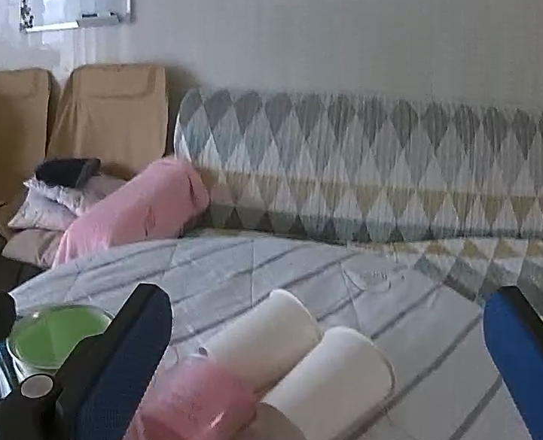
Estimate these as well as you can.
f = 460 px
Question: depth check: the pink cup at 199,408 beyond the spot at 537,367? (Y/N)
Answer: Y

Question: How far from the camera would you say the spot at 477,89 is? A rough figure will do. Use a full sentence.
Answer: The spot at 477,89 appears at a camera distance of 1.5 m.

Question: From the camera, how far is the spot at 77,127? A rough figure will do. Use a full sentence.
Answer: The camera is separated from the spot at 77,127 by 1.7 m.

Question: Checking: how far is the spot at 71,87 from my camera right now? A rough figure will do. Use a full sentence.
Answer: The distance between the lens and the spot at 71,87 is 1.7 m.

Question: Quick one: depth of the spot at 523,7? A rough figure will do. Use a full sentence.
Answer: Judging by eye, the spot at 523,7 is 1.3 m from the camera.

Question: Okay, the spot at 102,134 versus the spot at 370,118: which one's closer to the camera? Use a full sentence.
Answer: Weighing the spot at 102,134 against the spot at 370,118 for camera distance, the nearer is the spot at 370,118.

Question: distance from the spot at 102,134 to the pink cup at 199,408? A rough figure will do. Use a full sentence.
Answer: As the crow flies, the spot at 102,134 to the pink cup at 199,408 is 1.6 m.

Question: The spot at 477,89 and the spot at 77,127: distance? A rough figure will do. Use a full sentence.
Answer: In the real scene, the spot at 477,89 and the spot at 77,127 are separated by 1.5 m, point to point.

